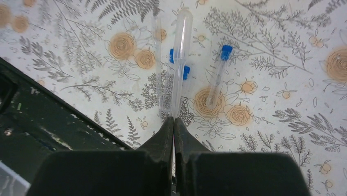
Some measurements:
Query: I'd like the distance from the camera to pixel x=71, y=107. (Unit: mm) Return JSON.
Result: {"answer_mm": 260}
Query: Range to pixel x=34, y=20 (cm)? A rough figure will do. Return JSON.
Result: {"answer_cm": 28}
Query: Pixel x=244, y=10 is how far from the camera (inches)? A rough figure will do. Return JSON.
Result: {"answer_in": 9}
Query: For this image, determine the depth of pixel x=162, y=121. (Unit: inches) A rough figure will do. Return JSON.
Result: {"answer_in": 10}
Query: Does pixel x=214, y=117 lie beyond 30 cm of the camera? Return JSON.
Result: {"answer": false}
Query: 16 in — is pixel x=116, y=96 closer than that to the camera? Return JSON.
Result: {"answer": true}
